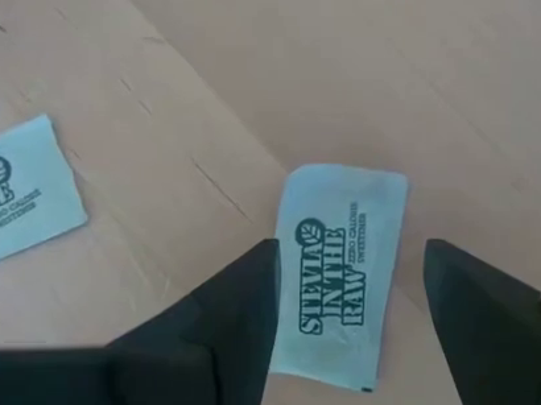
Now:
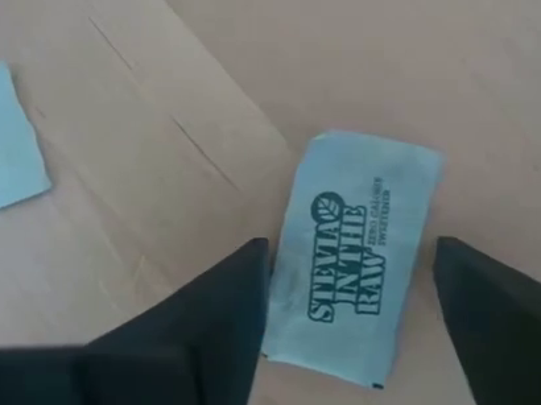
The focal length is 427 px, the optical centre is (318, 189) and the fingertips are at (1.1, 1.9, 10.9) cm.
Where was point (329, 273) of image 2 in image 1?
[315, 290]
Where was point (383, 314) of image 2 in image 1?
[367, 325]
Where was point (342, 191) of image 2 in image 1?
[322, 217]
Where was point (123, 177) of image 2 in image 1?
[147, 210]
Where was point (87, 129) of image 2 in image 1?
[116, 170]
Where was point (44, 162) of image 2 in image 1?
[81, 199]
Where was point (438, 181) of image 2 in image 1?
[407, 205]
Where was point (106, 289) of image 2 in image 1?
[136, 307]
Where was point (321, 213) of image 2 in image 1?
[304, 237]
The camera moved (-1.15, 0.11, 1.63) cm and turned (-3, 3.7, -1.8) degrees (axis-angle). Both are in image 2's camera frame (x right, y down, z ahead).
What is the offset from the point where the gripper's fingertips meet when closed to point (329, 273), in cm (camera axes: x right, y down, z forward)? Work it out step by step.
Match in image 1: (315, 290)
Lens distortion: small
Corrected for the turn = (315, 290) rotated by (3, -3.7, 1.8) degrees = (285, 266)
Parallax in x = 285 - 329 = -44 px
Pixels from centre = 285 - 318 = -33 px
Depth = (focal length * move right - pixels from centre * move ahead) / parallax = (427 * (-1.15) - (-33) * 1.63) / (-44) = (-491.05 - (-53.79)) / (-44) = -437.26 / (-44) = 9.9 cm
Right of the camera = (x - centre x) * depth / focal length = (329 - 318) * 9.9 / 427 = 0.3 cm
Down from the camera = (y - centre y) * depth / focal length = (273 - 189) * 9.9 / 427 = 1.9 cm
Offset = (right, down, depth) - fingertips = (0.3, 1.9, 9.9) - (1.1, 1.9, 10.9) = (-0.8, 0.0, -1.0) cm
Between the fingers? yes
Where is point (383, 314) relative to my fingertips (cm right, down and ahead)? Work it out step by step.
Match in image 1: (367, 325)
Lens distortion: small
Corrected for the turn = (367, 325) rotated by (3, -3.7, 1.8) degrees = (335, 301)
Parallax in x = 335 - 383 = -48 px
Pixels from centre = 335 - 318 = 17 px
Depth = (focal length * move right - pixels from centre * move ahead) / parallax = (427 * (-1.15) - 17 * 1.63) / (-48) = (-491.05 - 27.71) / (-48) = -518.76 / (-48) = 10.8 cm
Right of the camera = (x - centre x) * depth / focal length = (383 - 318) * 10.8 / 427 = 1.6 cm
Down from the camera = (y - centre y) * depth / focal length = (314 - 189) * 10.8 / 427 = 3.2 cm
Offset = (right, down, depth) - fingertips = (1.6, 3.2, 10.8) - (1.1, 1.9, 10.9) = (0.5, 1.3, -0.1) cm
Between the fingers? maybe
